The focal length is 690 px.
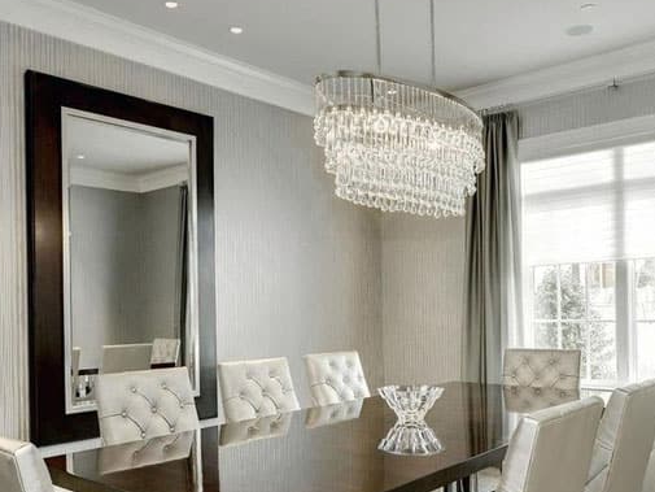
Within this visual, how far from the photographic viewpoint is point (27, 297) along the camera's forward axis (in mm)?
3643

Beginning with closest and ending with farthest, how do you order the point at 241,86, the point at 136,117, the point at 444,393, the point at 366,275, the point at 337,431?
the point at 337,431, the point at 444,393, the point at 136,117, the point at 241,86, the point at 366,275

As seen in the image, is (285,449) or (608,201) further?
(608,201)

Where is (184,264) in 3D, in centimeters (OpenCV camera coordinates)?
(-92, 12, 443)

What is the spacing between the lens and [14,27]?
3.76 m

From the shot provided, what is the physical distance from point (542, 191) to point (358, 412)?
292 centimetres

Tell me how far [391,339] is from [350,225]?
1.07 m

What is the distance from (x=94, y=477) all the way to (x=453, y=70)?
4213mm

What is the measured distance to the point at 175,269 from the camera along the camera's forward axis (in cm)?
438

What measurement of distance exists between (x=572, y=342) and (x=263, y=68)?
3006mm

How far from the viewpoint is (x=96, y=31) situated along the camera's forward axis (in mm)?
4109

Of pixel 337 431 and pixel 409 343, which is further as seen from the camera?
pixel 409 343

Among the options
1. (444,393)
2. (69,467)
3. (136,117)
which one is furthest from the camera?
(136,117)

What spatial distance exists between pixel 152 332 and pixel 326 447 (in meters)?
2.22

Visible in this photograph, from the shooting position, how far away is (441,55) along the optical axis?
194 inches

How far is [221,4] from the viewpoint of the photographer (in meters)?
3.99

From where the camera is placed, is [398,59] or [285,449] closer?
[285,449]

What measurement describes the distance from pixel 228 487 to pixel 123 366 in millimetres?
2434

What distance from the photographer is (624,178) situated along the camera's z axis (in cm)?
492

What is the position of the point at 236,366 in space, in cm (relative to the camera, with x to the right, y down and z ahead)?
(-43, 57, 321)

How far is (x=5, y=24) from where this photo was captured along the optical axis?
372 cm

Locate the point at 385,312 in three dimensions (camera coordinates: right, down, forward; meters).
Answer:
(0.52, 0.60, 6.12)

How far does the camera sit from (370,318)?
19.7 ft
